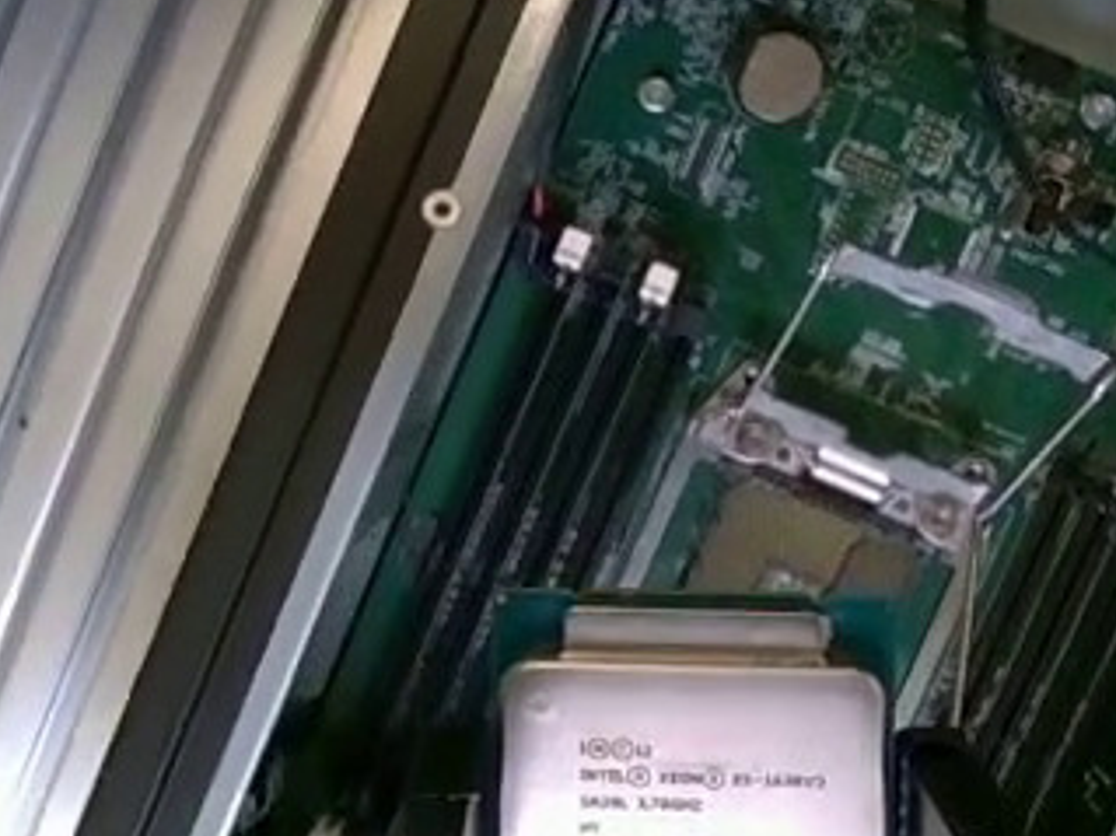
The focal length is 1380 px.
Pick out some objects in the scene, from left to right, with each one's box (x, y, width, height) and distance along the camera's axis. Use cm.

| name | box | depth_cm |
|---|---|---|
| black RAM slot | [374, 283, 235, 497] | 32.1 |
| black RAM slot | [434, 297, 213, 427] | 31.8 |
| black RAM slot | [539, 322, 150, 266] | 31.8 |
| black RAM slot | [962, 465, 147, 305] | 31.8 |

